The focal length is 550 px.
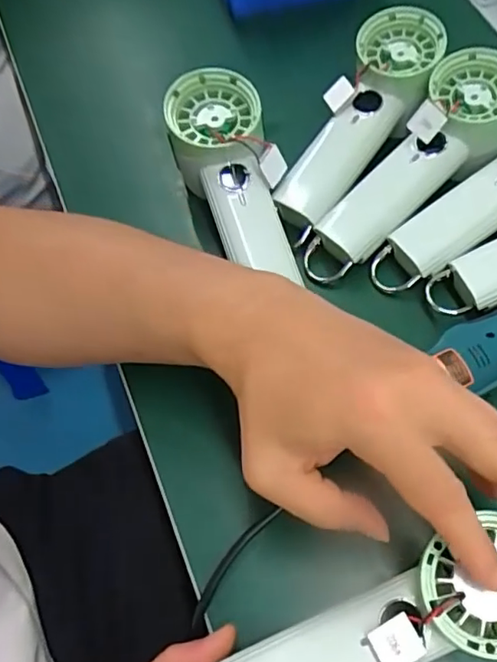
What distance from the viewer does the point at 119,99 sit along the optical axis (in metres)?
0.681

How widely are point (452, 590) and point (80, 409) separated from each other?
114.9 centimetres

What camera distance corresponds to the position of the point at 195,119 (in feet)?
1.315

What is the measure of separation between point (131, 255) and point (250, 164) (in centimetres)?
11.9

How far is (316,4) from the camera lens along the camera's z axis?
1.747 feet

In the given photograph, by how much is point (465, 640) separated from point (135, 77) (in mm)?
641

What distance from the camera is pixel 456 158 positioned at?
381mm

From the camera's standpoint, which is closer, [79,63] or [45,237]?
[45,237]

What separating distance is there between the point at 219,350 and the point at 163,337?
3.8 cm

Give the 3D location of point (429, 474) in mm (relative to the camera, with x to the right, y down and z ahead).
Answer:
(73, 58, 209)

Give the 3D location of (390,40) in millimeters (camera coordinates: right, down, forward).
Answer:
(107, -208, 421)

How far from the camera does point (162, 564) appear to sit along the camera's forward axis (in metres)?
0.438

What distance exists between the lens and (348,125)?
1.331 feet

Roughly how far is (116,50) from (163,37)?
0.213 feet

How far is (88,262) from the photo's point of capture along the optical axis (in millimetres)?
325

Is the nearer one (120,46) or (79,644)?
(79,644)

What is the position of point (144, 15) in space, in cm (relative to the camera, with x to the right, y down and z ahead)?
(-9.8, -31.4, 63.2)

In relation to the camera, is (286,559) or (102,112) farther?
(102,112)

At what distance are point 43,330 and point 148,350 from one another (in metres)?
0.073

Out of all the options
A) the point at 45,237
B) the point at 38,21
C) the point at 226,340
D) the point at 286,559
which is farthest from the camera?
the point at 38,21

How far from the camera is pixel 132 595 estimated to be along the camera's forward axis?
431mm

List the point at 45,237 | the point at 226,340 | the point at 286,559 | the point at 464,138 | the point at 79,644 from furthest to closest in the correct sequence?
the point at 79,644
the point at 464,138
the point at 45,237
the point at 286,559
the point at 226,340

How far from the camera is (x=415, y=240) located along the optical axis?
0.368 meters
